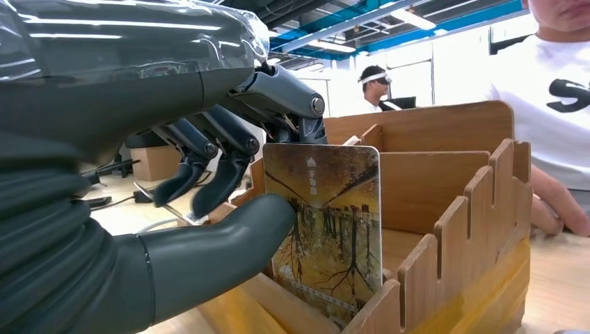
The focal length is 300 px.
How far is it from the point at x=508, y=121 over to the point at x=463, y=111 (cm)?
2.5 centimetres.
What's the range from the camera to the point at x=508, y=121 (cm)?
17.1 centimetres.
Report the depth value at the point at x=463, y=111. I need it in cm.
18.7 centimetres.
